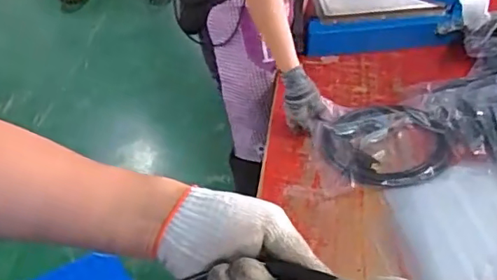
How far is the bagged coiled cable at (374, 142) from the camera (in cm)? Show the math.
Edge pixels: (318, 150), (452, 146)
Real span ≈ 26.2 cm
Apparent span = √((452 − 318)² + (150 − 146)²) = 134 px
Focal length ≈ 540 px
Distance = focal length × real span ÷ apparent span = 540 × 26.2 ÷ 134 = 105.6 cm
